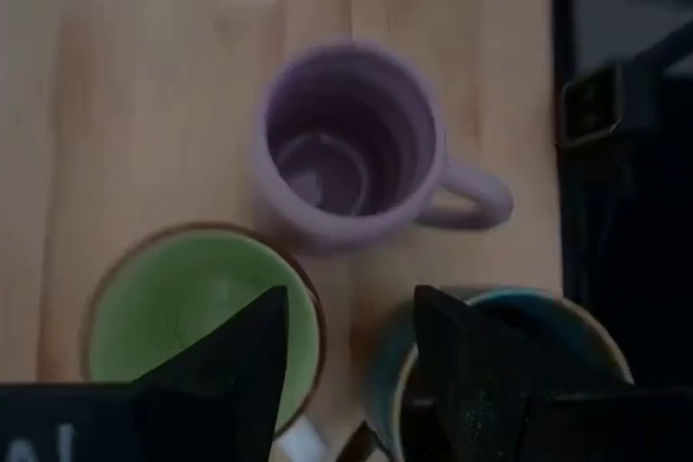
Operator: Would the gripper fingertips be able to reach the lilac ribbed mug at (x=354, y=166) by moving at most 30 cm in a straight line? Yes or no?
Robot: Yes
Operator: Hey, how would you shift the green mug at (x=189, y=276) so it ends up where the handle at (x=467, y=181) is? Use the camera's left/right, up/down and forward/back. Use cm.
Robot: Right 11.6 cm; up 4.0 cm; forward 1.6 cm
